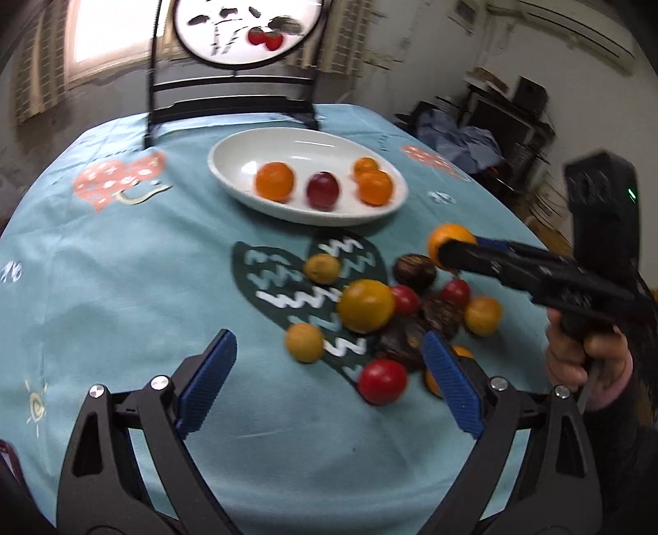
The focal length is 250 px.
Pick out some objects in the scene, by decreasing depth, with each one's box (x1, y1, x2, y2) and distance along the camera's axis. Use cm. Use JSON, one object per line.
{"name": "blue cloth", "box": [418, 109, 503, 175], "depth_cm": 97.5}
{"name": "white oval plate", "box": [208, 128, 408, 226], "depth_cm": 30.9}
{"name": "red tomato", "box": [439, 278, 471, 309], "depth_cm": 21.1}
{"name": "red tomato", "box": [391, 285, 421, 315], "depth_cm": 19.0}
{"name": "yellow-orange round fruit", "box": [336, 279, 395, 334], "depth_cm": 16.8}
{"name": "yellow-orange round fruit", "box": [285, 323, 324, 363], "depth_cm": 15.3}
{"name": "yellow-orange round fruit", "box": [424, 369, 443, 398], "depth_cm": 15.3}
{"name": "red tomato", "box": [357, 359, 407, 405], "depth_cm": 13.8}

